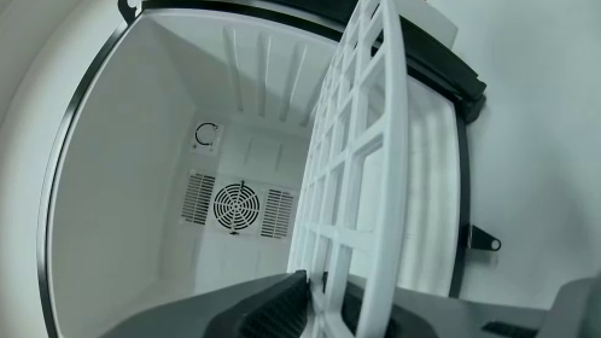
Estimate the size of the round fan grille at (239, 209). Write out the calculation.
Real size ≈ 8.5 cm
Edges: (220, 190), (253, 223)
Apparent size = √((253 − 220)² + (223 − 190)²) = 47 px
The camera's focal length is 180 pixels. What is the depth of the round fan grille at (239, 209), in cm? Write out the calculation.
Distance from the camera = focal length × real size / apparent size = 180 × 8.5 / 47 = 32.6 cm
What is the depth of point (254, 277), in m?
0.303
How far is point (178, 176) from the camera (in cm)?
29.6
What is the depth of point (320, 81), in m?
0.217
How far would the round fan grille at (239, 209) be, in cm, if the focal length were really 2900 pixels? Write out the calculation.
Distance from the camera = focal length × real size / apparent size = 2900 × 8.5 / 47 = 524.5 cm
